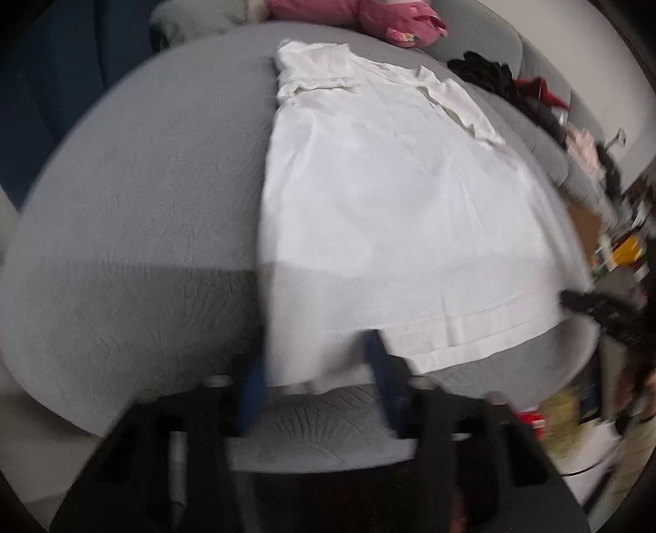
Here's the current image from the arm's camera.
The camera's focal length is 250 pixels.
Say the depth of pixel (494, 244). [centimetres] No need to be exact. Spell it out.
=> Sixteen centimetres.
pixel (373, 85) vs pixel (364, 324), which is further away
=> Pixel (373, 85).
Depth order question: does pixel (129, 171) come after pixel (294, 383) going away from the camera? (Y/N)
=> Y.
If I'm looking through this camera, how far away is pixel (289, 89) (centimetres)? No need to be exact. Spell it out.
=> Nineteen centimetres.
